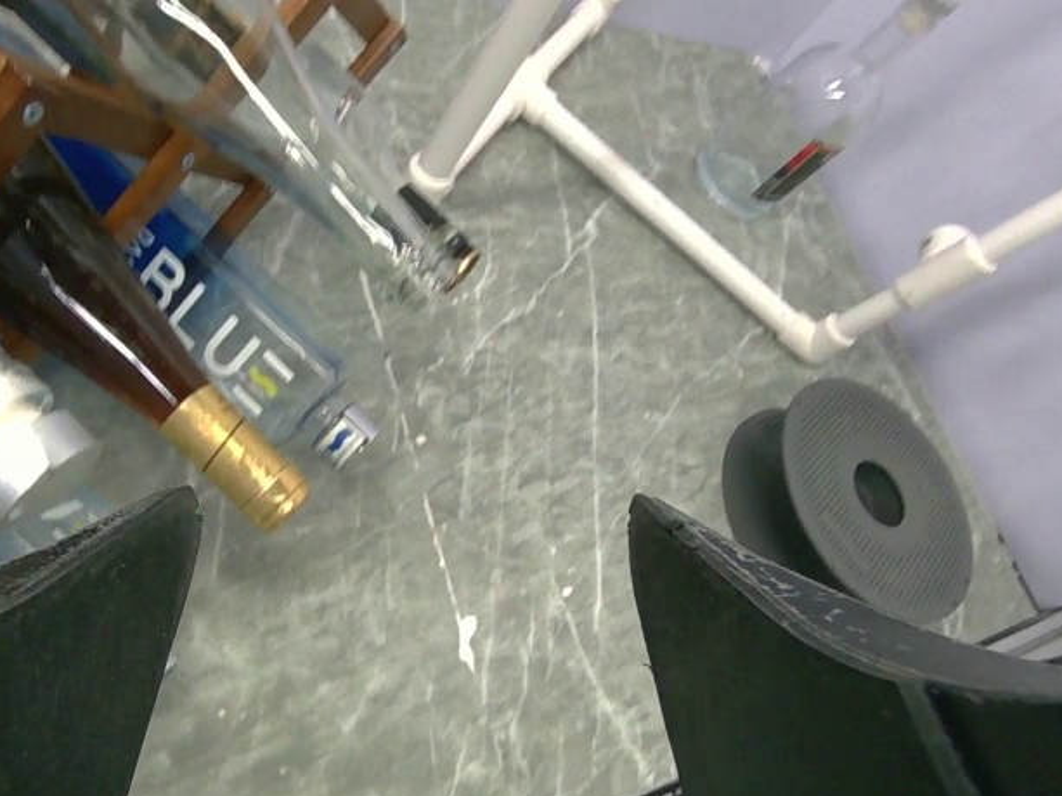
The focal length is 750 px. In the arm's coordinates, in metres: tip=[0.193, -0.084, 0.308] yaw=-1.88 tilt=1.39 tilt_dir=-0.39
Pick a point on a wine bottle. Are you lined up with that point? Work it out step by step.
Wine bottle: at (37, 260)
Spot straight below the gripper: (200, 693)
Error right in the image ≈ -0.105 m
Error up in the image ≈ 0.134 m
Image right, in the arm's axes = (cos(yaw), sin(yaw)) = (cos(-1.88), sin(-1.88)) = (-0.304, -0.953)
Image up, in the arm's axes = (-sin(yaw), cos(yaw)) = (0.953, -0.304)
Move = error right × image right + error up × image up = -0.105 × (-0.304, -0.953) + 0.134 × (0.953, -0.304) = (0.160, 0.059) m
Target = tip + move = (0.193, -0.084) + (0.160, 0.059) = (0.353, -0.025) m
Distance to move = √(0.160² + 0.059²) = 0.171 m
Lined up (within 0.02 m)? 0.171 ≥ 0.02, so no
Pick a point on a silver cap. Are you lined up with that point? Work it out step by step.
Silver cap: at (37, 463)
Spot straight below the gripper: (200, 693)
Error right in the image ≈ -0.074 m
Error up in the image ≈ 0.017 m
Image right, in the arm's axes = (cos(yaw), sin(yaw)) = (cos(-1.88), sin(-1.88)) = (-0.304, -0.953)
Image up, in the arm's axes = (-sin(yaw), cos(yaw)) = (0.953, -0.304)
Move = error right × image right + error up × image up = -0.074 × (-0.304, -0.953) + 0.017 × (0.953, -0.304) = (0.039, 0.065) m
Target = tip + move = (0.193, -0.084) + (0.039, 0.065) = (0.232, -0.019) m
Distance to move = √(0.039² + 0.065²) = 0.076 m
Lined up (within 0.02 m)? 0.076 ≥ 0.02, so no
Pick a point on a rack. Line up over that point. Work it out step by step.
Rack: at (23, 103)
Spot straight below the gripper: (200, 693)
Error right in the image ≈ -0.107 m
Error up in the image ≈ 0.139 m
Image right, in the arm's axes = (cos(yaw), sin(yaw)) = (cos(-1.88), sin(-1.88)) = (-0.304, -0.953)
Image up, in the arm's axes = (-sin(yaw), cos(yaw)) = (0.953, -0.304)
Move = error right × image right + error up × image up = -0.107 × (-0.304, -0.953) + 0.139 × (0.953, -0.304) = (0.165, 0.060) m
Target = tip + move = (0.193, -0.084) + (0.165, 0.060) = (0.358, -0.024) m
Distance to move = √(0.165² + 0.060²) = 0.176 m
Lined up before the move (within 0.02 m)? 0.176 ≥ 0.02, so no
